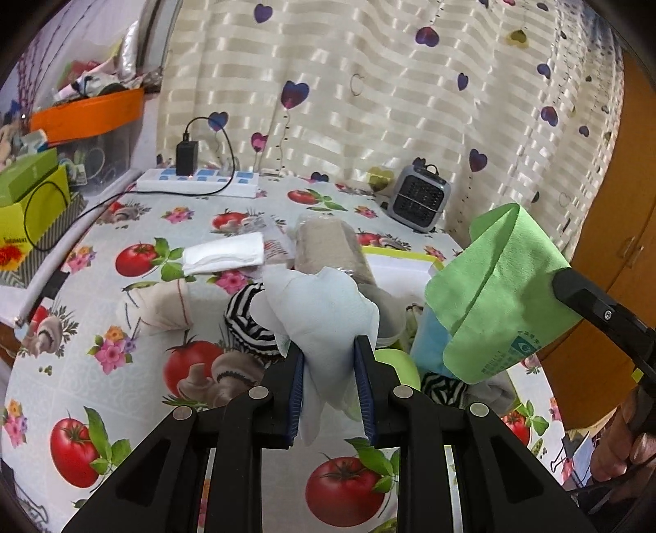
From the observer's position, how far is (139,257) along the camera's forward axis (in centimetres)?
26.9

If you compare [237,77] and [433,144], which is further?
[433,144]

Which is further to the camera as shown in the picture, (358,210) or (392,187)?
(392,187)

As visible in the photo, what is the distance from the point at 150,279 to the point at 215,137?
38.4cm

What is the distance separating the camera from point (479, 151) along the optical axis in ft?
1.748

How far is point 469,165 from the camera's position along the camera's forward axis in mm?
575

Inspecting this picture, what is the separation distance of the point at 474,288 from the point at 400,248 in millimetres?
341

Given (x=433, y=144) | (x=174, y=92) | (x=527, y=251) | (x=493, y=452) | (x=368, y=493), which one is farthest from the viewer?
(x=433, y=144)

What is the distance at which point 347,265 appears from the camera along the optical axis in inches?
10.40

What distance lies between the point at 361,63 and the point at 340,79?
6.5 cm

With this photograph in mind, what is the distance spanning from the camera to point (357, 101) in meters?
0.453

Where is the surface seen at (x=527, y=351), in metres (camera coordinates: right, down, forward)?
(0.126, 0.046, 0.117)

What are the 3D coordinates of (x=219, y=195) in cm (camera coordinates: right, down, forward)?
(-20.8, -15.9, 43.7)

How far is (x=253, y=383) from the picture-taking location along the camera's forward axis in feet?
0.685

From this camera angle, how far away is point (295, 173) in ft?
1.917

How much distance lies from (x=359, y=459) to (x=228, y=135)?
617mm

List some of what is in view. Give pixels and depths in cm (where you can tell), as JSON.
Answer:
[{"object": "bunched white cloth", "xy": [324, 304], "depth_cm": 11.9}, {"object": "folded white towel", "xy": [224, 256], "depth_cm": 26.3}, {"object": "black-and-white striped cloth", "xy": [246, 320]}, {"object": "plugged charger", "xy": [186, 158], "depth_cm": 39.1}, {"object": "small grey heater", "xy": [418, 197], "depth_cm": 50.4}, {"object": "orange bin", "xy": [86, 113]}]

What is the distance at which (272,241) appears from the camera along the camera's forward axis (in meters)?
0.308
